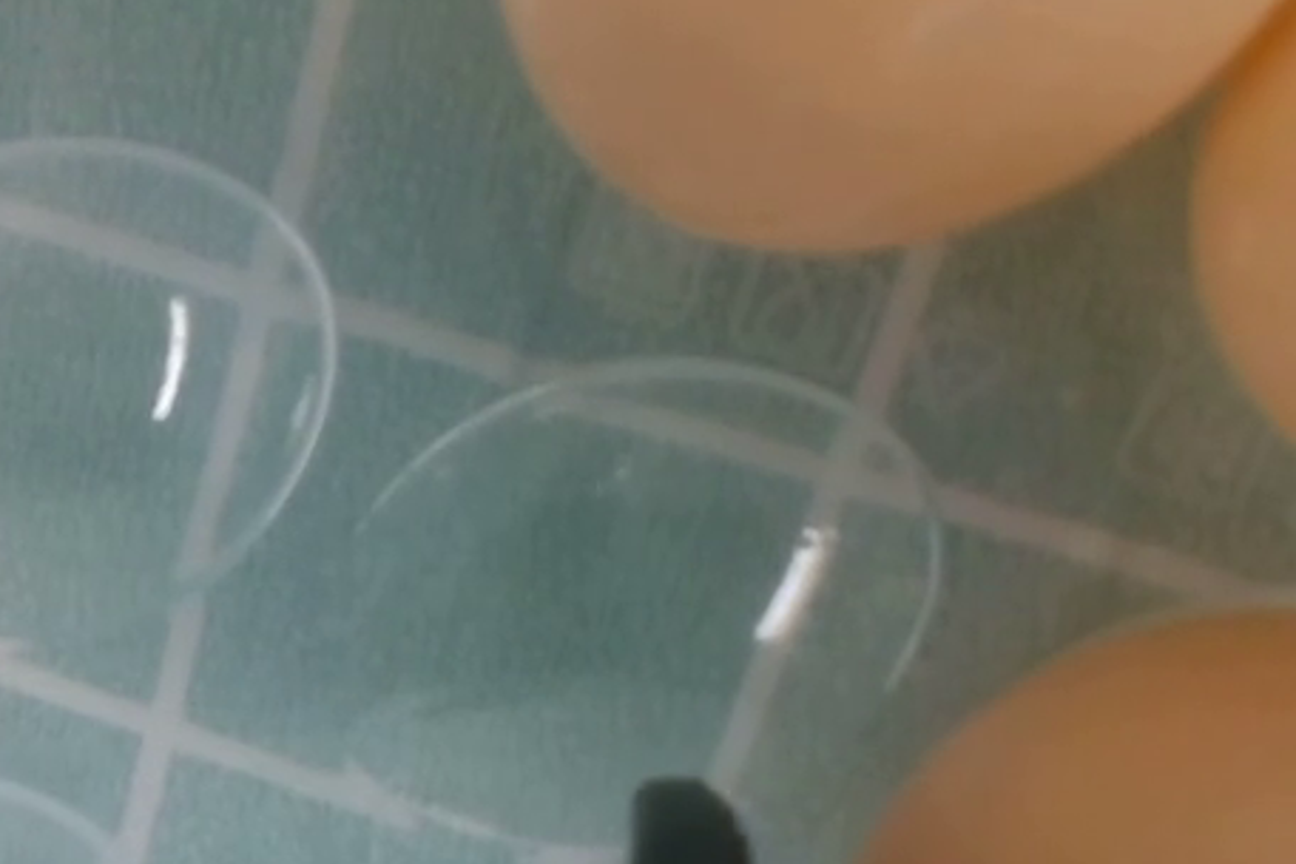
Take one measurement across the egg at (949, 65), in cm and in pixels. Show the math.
Actual size ≈ 3.8 cm
Endpoints: (527, 65), (1220, 65)
Apparent size = 1220 - 527 = 693 px
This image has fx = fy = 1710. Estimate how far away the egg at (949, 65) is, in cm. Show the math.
Depth = focal length * actual size / apparent size = 1710 * 3.8 / 693 = 9.4 cm
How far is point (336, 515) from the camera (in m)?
0.144
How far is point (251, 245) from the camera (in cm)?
13.9
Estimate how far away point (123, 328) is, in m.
0.143
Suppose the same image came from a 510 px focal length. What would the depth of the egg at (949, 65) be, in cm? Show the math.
Depth = focal length * actual size / apparent size = 510 * 3.8 / 693 = 2.8 cm
